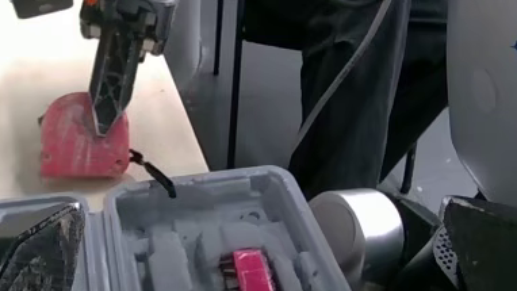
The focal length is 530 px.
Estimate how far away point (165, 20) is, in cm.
33.1
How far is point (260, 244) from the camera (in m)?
0.30
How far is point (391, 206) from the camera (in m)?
0.41
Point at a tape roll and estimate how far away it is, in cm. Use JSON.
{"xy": [359, 222], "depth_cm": 39.9}
